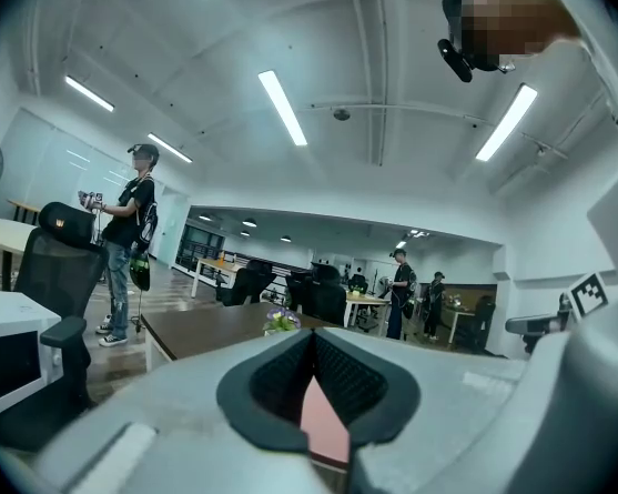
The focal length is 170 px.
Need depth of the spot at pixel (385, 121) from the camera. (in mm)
1951 millimeters
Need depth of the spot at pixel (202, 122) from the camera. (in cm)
280.3 centimeters
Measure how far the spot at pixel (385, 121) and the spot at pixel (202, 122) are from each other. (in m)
3.689 meters
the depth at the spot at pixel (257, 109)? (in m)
2.410 meters
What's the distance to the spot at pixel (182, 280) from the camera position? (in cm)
349.5 centimeters
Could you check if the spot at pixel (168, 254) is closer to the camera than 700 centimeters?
yes
